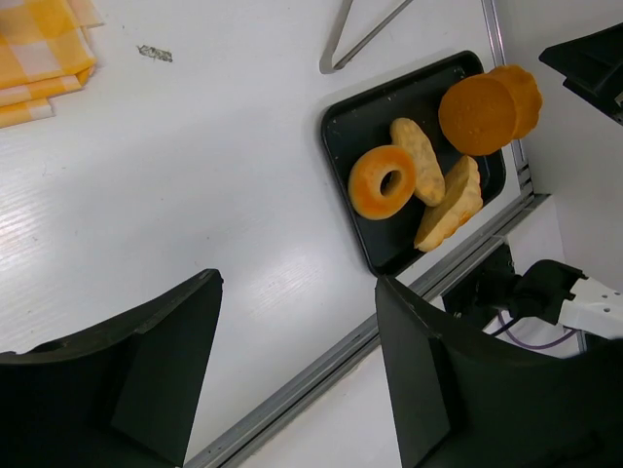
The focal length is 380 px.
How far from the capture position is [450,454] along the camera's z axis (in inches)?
2.84

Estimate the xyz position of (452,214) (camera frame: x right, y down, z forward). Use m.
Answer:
(0.192, -0.032, 0.522)

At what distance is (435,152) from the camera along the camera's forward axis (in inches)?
23.07

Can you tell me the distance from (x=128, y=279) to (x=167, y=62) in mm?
212

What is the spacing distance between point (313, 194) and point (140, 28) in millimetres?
245

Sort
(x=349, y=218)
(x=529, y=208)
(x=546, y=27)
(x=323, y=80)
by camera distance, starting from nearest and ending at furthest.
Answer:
1. (x=323, y=80)
2. (x=349, y=218)
3. (x=546, y=27)
4. (x=529, y=208)

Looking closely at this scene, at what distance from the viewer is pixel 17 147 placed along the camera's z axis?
30.8cm

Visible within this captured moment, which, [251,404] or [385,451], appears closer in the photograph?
[251,404]

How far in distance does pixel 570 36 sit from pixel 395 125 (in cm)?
40.1

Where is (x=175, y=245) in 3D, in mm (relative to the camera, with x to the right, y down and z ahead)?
(-136, 8, 382)

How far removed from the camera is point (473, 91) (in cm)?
52.7

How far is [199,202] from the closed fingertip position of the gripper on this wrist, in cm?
27.2

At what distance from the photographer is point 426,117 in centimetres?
57.0

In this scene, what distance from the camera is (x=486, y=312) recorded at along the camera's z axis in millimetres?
672

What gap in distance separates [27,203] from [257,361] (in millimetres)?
275

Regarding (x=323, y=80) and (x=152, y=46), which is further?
(x=323, y=80)

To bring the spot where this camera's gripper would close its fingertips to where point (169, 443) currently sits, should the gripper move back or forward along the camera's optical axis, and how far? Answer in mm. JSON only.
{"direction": "back", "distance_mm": 48}

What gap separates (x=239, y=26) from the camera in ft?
1.329

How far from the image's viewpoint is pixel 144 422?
0.287ft

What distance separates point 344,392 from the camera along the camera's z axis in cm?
50.7

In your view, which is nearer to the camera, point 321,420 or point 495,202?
point 321,420

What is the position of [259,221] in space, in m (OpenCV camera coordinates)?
(-0.059, -0.018, 0.432)

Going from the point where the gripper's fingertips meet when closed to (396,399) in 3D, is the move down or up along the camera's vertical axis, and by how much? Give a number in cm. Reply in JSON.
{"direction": "down", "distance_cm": 3.0}

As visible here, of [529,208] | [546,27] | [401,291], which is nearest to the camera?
[401,291]

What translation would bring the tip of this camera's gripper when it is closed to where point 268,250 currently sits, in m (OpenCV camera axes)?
(-0.044, -0.002, 0.291)

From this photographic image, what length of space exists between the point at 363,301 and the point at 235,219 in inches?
8.57

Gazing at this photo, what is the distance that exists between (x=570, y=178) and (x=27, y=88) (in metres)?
0.860
